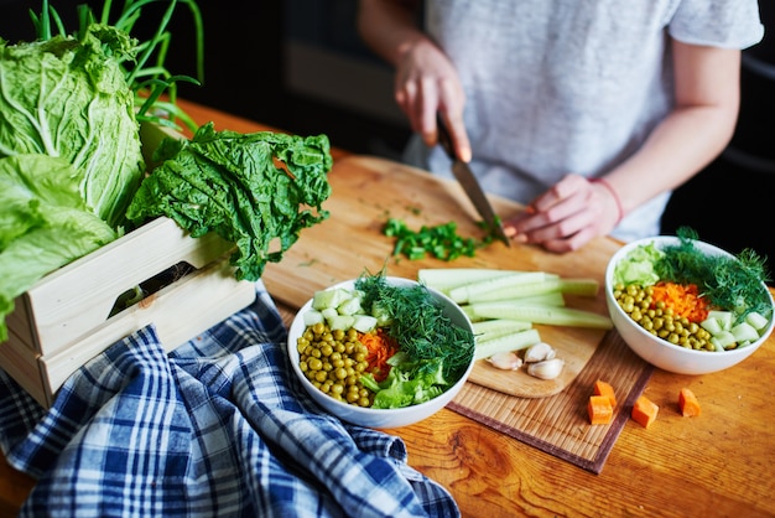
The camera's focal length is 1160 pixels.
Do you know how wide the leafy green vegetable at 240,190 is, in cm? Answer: Close to 17 cm.
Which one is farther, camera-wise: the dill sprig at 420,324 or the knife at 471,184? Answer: The knife is the farther one.
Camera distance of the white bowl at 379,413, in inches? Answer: Around 40 in.
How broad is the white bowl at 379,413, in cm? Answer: It measures about 15 cm.
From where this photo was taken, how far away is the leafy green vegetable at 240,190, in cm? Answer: The depth is 105 cm.
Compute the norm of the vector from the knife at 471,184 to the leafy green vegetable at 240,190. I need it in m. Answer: Looks like 0.36 m.
